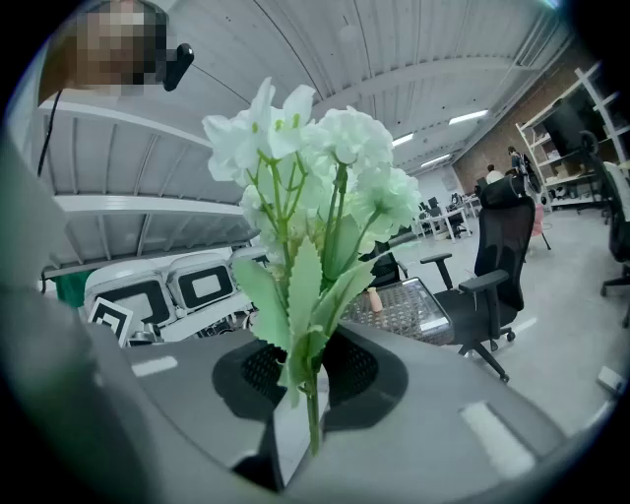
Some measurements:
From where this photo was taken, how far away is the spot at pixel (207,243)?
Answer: About 991 mm.
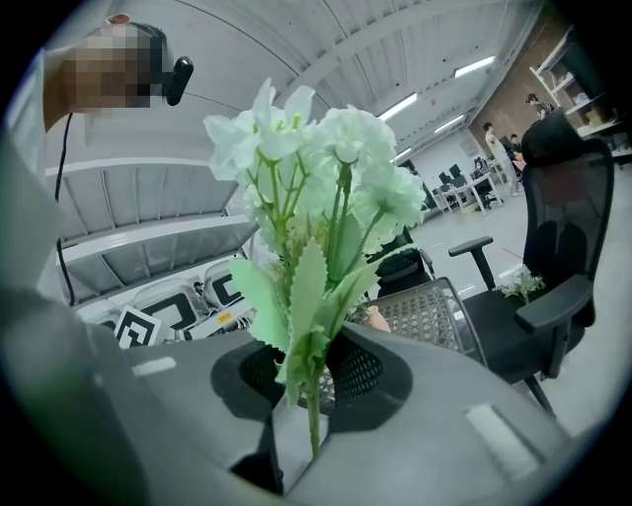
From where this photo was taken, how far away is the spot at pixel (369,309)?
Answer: About 517 mm.
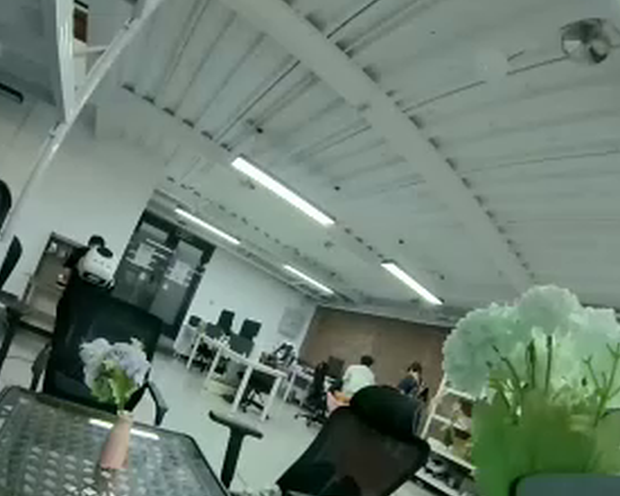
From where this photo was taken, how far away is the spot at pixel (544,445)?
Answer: About 154 mm.
